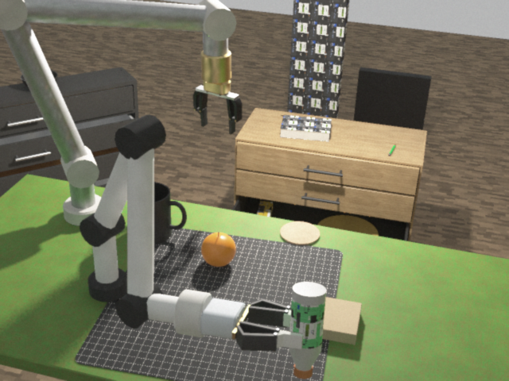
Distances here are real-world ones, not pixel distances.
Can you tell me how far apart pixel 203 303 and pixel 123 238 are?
1.462 feet

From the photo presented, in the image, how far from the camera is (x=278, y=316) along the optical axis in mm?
1139

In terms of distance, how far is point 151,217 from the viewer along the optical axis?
1135 millimetres

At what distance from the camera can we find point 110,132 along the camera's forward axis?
2744 mm

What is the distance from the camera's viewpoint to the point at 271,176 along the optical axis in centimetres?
249.9

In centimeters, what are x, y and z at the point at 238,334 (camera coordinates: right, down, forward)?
(-2.5, 21.8, 107.7)

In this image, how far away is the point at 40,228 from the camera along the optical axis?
1.529 m

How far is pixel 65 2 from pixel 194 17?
252mm

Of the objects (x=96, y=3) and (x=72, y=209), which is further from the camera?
(x=72, y=209)

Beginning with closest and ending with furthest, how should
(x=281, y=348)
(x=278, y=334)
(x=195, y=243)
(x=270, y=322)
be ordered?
1. (x=278, y=334)
2. (x=270, y=322)
3. (x=281, y=348)
4. (x=195, y=243)

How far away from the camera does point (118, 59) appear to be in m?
4.685

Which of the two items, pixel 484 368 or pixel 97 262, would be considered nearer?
pixel 484 368

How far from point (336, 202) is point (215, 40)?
3.649ft

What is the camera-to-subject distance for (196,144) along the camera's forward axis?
3.657 m

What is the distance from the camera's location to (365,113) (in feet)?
12.126

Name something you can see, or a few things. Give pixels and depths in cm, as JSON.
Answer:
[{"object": "box", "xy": [341, 321], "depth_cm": 126.5}, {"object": "coaster", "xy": [300, 233], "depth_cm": 153.5}]

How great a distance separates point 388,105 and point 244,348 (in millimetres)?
2753

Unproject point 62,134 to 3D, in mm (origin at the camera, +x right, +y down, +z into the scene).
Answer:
(-387, -113, 1438)
